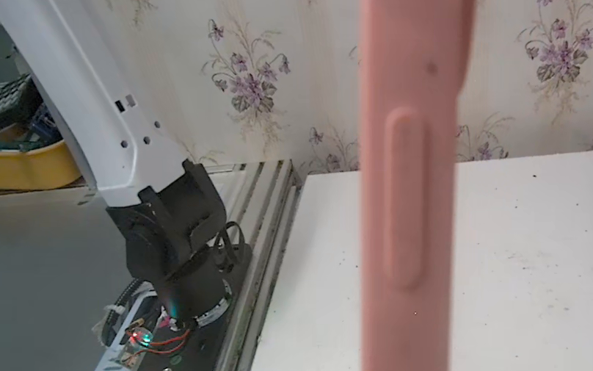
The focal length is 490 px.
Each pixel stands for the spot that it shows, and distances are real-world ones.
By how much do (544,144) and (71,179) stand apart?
734 mm

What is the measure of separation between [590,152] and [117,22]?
0.668m

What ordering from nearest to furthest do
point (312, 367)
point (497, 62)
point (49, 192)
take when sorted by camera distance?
point (312, 367)
point (497, 62)
point (49, 192)

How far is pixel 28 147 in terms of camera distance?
0.840 metres

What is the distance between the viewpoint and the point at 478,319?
445 mm

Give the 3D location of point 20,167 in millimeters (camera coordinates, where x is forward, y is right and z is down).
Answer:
(840, -393, -15)

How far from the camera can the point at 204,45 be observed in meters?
0.755

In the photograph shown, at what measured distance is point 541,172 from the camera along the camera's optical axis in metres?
0.629

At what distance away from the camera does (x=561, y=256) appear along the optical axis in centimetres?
48.9

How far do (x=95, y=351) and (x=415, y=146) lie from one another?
0.548m

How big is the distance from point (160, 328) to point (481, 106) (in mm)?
518

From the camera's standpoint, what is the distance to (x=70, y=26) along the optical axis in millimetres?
411

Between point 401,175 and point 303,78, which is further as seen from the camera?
point 303,78

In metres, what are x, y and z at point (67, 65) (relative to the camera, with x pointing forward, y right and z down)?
(0.412, -0.157, -0.075)

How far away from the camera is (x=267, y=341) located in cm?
48.9

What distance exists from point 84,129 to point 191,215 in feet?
0.333

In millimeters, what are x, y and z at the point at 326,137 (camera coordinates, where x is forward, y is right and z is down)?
(781, 54, -65)

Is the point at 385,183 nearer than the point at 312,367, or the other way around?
the point at 385,183

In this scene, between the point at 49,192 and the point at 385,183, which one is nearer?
the point at 385,183

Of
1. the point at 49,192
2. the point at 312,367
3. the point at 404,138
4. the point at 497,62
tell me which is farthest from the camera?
the point at 49,192

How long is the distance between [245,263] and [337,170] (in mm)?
265

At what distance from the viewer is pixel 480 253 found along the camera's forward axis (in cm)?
52.3

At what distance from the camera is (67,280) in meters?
0.650
